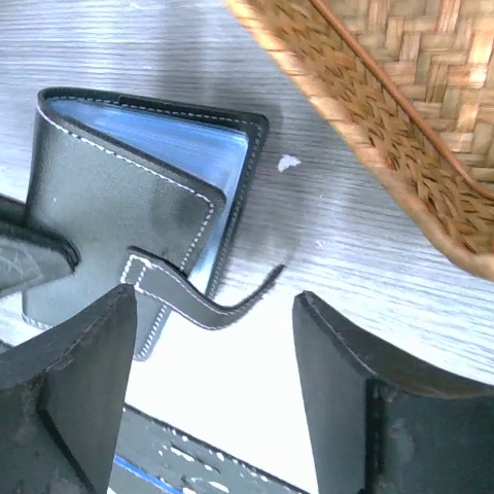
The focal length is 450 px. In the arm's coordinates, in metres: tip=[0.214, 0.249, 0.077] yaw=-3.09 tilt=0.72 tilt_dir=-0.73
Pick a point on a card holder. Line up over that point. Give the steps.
Card holder: pixel (145, 160)
Spot straight below the gripper: (292, 238)
Offset right in the picture ~ -0.027 m
Offset up in the picture ~ 0.043 m
Picture right, in the arm's axes = (cos(yaw), sin(yaw)) = (cos(-3.09), sin(-3.09)) = (-0.999, -0.052)
Picture up, in the arm's axes = (-sin(yaw), cos(yaw)) = (0.052, -0.999)
Move = offset right * picture right + offset up * picture up = -0.027 * (-0.999, -0.052) + 0.043 * (0.052, -0.999) = (0.029, -0.042) m
Target = tip + move = (0.214, 0.249) + (0.029, -0.042) = (0.243, 0.207) m
Length of the move = sqrt(0.029**2 + (-0.042)**2) = 0.051 m
Lined up to begin with (within 0.02 m)? 0.051 >= 0.02, so no
